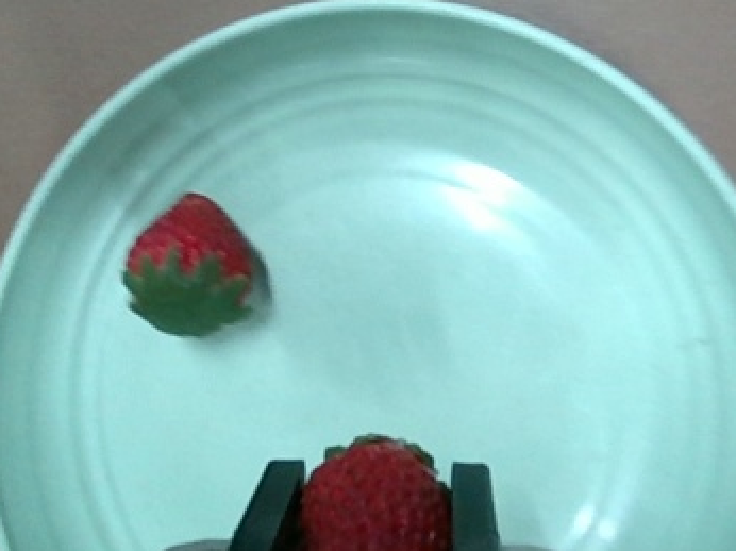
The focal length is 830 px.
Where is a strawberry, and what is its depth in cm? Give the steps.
Location: (375, 503)
Edges: (303, 535), (450, 531)
Apparent size = √((450 - 303)² + (535 - 531)²) = 147 px
True size ≈ 2.5 cm
Distance from the camera = focal length × true size / apparent size = 830 × 2.5 / 147 = 14.1 cm
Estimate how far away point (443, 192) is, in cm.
21.0
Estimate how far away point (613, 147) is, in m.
0.196
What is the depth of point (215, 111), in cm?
20.8
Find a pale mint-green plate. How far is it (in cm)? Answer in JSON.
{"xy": [532, 286], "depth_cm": 20.7}
